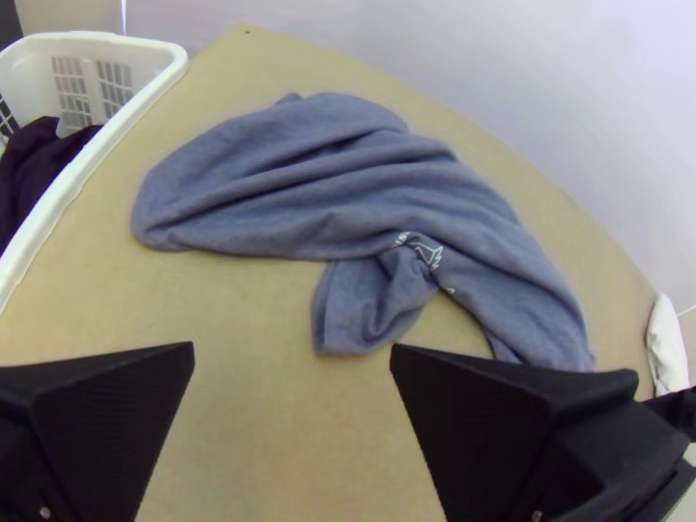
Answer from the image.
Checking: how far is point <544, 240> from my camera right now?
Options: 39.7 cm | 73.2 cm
39.7 cm
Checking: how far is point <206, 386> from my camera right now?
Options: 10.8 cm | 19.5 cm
19.5 cm
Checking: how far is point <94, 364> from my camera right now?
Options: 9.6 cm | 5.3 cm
5.3 cm
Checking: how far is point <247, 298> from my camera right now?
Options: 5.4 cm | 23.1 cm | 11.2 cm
23.1 cm
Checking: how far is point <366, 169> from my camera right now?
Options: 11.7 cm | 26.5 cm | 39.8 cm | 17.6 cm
26.5 cm
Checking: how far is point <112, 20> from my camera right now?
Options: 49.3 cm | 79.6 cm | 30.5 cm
49.3 cm
